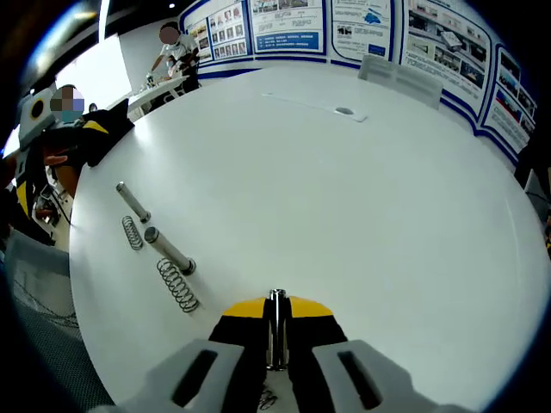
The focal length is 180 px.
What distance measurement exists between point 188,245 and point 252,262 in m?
0.066

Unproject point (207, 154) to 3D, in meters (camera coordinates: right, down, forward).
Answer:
(-0.106, -0.087, 0.245)

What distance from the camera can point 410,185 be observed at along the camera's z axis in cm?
18.8

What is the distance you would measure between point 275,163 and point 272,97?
0.291m

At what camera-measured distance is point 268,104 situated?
1.176 ft

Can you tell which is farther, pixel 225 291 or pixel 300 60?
pixel 300 60

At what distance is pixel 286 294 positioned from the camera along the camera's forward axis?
125 mm

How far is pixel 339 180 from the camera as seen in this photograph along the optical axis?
0.641 feet

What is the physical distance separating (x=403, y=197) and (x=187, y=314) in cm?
24.7

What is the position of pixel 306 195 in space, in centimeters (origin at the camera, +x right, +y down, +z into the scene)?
(2.9, -1.8, 18.3)

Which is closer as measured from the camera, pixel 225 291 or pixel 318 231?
pixel 225 291

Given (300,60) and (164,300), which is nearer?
(164,300)

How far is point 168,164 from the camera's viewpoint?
9.53 inches

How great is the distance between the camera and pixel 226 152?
0.242 metres

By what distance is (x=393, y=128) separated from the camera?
28.7cm

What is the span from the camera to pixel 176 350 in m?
0.095

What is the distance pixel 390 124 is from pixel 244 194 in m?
0.342
